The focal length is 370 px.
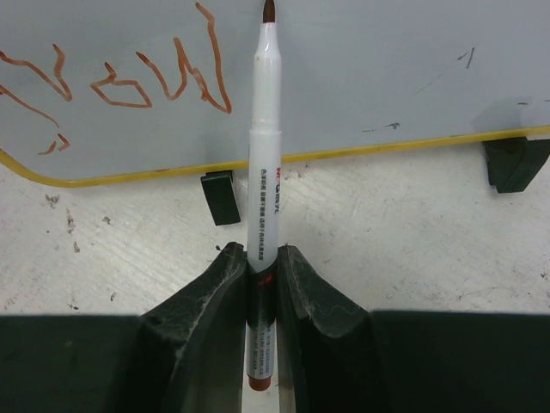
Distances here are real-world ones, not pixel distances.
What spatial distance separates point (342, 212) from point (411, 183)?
39 millimetres

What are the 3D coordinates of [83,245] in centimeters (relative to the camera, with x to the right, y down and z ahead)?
(-10.4, 2.1, 20.1)

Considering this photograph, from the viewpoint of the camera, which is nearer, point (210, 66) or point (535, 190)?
point (210, 66)

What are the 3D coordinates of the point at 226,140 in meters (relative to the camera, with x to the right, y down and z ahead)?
(-0.021, -0.028, 0.158)

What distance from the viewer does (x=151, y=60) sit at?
11.7 centimetres

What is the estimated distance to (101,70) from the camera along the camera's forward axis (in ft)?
0.388

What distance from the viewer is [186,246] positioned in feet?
0.652

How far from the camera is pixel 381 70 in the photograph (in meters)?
0.131

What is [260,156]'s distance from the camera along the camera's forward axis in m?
0.110

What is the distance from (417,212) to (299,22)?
122 millimetres

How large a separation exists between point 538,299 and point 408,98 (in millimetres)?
131

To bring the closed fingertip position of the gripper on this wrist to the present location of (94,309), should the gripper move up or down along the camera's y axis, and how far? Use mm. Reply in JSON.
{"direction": "down", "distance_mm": 38}

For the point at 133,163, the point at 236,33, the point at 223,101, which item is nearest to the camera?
the point at 236,33

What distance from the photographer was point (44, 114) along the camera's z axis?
0.133 m

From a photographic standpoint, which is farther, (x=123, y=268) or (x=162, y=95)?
(x=123, y=268)

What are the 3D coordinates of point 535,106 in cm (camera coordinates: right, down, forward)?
(11.0, -4.2, 15.7)

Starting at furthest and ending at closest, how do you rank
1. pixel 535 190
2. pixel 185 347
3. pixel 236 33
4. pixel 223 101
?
pixel 535 190 → pixel 223 101 → pixel 236 33 → pixel 185 347

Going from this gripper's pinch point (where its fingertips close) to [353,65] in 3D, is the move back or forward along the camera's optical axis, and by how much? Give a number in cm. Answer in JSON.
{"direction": "back", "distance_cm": 2.1}

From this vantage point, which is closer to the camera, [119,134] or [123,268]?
[119,134]

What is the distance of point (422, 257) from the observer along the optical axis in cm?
19.5

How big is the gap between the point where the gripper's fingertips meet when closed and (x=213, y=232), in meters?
0.056

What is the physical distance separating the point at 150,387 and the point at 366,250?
17.0 cm

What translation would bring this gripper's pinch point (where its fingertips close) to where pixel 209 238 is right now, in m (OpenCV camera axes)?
(-0.029, -0.001, 0.049)

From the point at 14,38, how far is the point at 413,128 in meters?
0.148

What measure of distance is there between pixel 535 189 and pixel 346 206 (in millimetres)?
98

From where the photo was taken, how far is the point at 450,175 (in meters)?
0.196

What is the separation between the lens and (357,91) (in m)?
0.139
